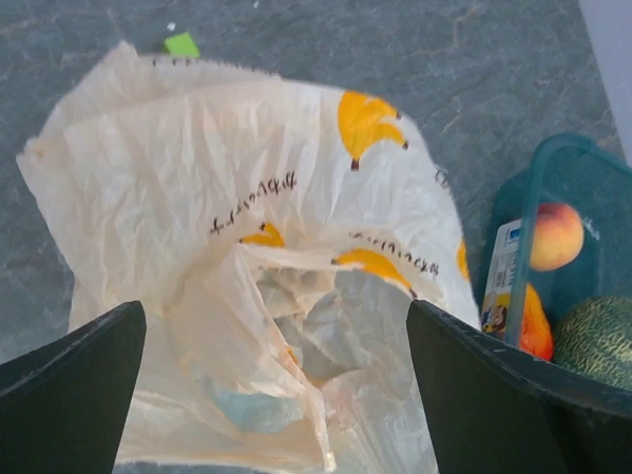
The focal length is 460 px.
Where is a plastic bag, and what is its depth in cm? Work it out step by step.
Location: (238, 187)
Edges: (200, 462), (281, 79)
Size in the image = sqrt((281 - 200)**2 + (462 - 79)**2) = 391 px
True size ~ 23.8 cm
Distance from the camera = focal length * true size / size in the image = 460 * 23.8 / 391 = 28.0 cm
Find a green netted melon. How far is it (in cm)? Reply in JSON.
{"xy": [617, 335], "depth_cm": 45.5}
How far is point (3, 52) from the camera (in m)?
0.382
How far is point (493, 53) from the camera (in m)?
0.602
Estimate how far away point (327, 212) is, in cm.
28.7
